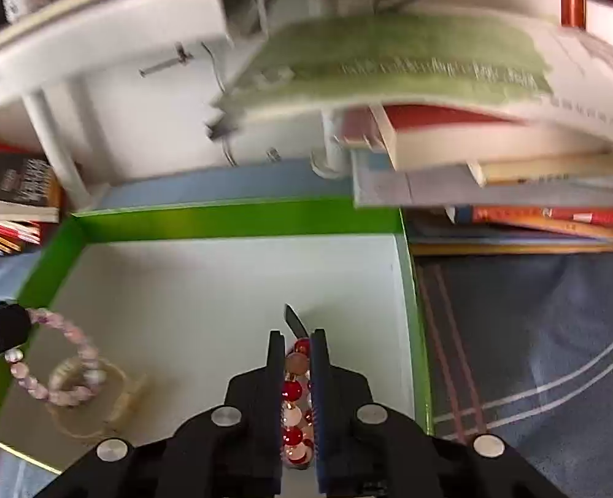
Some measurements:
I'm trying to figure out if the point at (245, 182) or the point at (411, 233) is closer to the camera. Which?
point at (411, 233)

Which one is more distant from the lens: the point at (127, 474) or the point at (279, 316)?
point at (279, 316)

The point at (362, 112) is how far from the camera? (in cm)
28.4

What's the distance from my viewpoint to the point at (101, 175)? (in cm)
48.9

